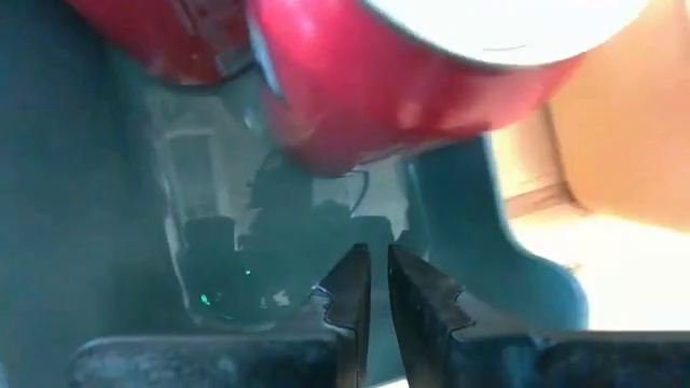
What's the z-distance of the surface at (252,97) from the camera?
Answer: 15.6 centimeters
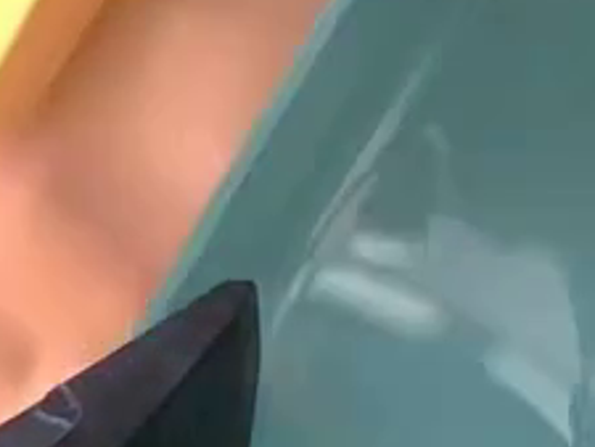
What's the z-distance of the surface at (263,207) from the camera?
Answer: 18.0 centimeters
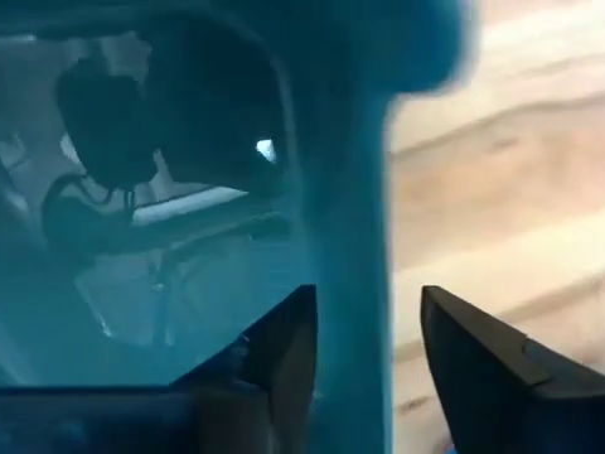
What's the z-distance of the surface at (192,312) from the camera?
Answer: 15.3 centimeters
